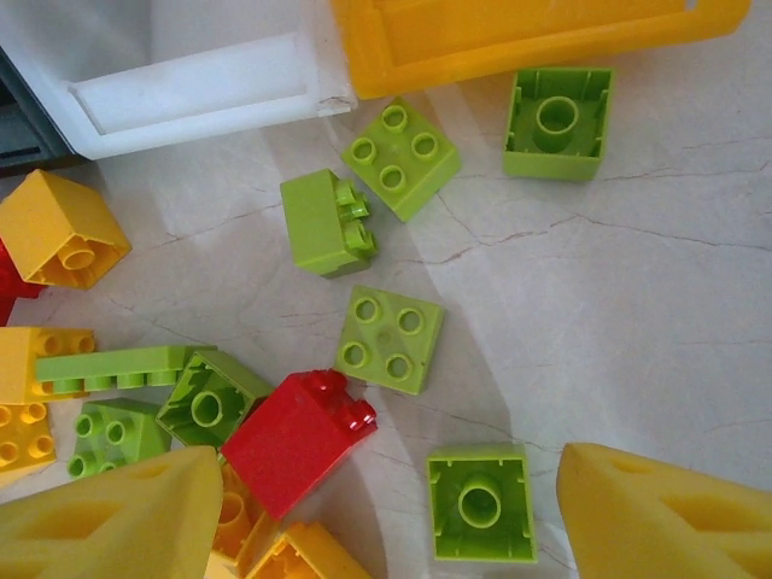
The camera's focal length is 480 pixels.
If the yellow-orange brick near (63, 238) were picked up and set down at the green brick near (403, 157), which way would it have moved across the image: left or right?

right

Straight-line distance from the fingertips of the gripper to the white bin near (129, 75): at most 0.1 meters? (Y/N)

N

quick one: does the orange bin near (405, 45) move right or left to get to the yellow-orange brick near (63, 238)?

left

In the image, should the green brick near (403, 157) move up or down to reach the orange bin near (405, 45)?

up

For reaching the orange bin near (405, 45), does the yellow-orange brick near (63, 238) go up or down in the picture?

up

